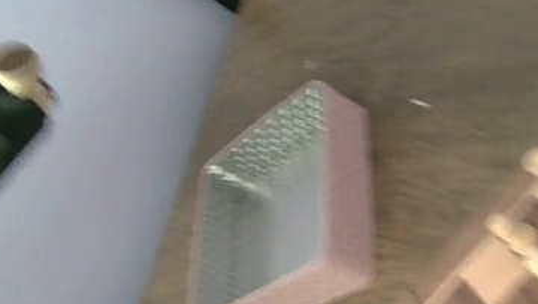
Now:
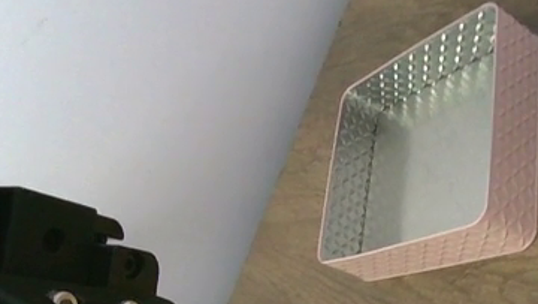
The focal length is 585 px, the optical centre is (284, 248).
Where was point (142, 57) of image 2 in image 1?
hidden
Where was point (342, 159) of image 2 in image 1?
[209, 228]
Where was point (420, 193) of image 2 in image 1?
[279, 250]
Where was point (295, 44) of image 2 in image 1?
[166, 133]
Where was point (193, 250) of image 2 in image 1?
out of view
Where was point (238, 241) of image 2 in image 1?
out of view
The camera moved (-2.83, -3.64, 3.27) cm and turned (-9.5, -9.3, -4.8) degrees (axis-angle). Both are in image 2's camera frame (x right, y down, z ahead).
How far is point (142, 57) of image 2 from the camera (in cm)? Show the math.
Match in image 1: hidden, so can't triangulate
Estimated depth ≈ 67.5 cm
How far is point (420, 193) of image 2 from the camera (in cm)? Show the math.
Match in image 1: (279, 250)
Lens distortion: small
Corrected for the turn = (279, 250) rotated by (9.5, 9.3, 4.8) degrees = (379, 155)
Shift in x = 379 - 420 = -41 px
Pixels from centre = 379 - 284 = 95 px
Depth = (focal length · move right - pixels from centre · move ahead) / shift = (585 · (-2.83) - 95 · 3.27) / (-41) = (-1655.55 - 310.65) / (-41) = -1966.2 / (-41) = 48.0 cm
